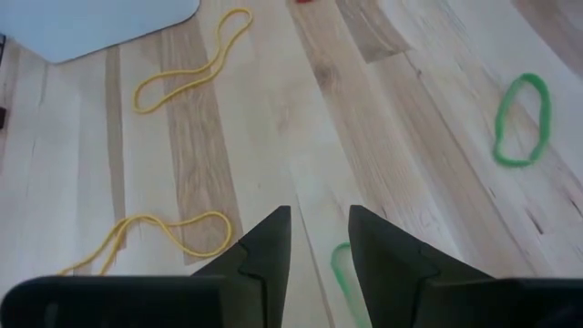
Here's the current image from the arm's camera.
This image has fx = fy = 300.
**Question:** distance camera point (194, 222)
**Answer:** Approximately 22.0cm

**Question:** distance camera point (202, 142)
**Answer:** Approximately 24.5cm

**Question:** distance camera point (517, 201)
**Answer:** Approximately 18.8cm

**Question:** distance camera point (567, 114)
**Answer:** Approximately 20.4cm

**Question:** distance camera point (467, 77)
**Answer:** Approximately 22.7cm

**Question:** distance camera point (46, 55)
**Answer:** Approximately 29.7cm

